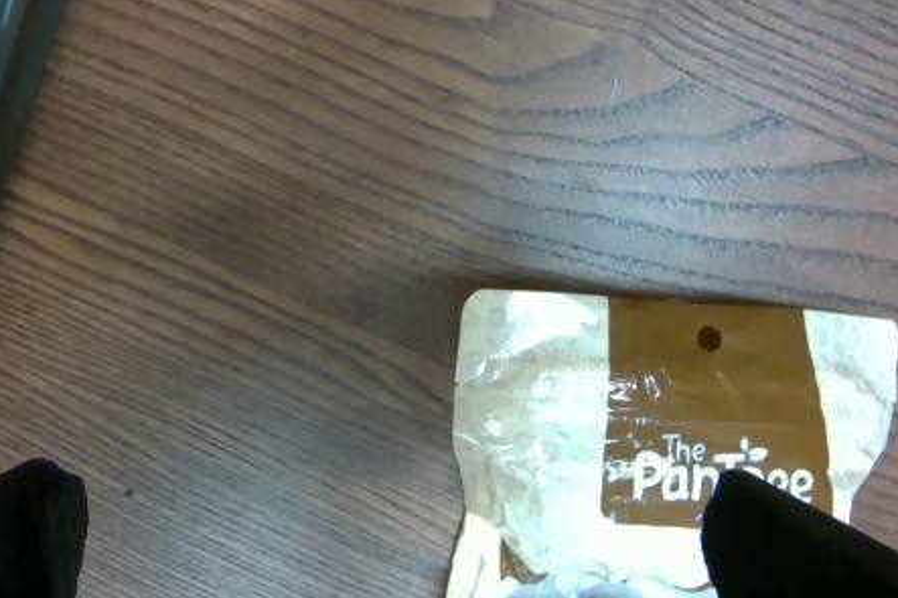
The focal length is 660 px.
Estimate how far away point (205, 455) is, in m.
0.249
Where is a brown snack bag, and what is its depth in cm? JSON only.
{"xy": [629, 396], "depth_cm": 18.8}
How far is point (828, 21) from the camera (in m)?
0.213
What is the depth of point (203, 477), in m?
0.250
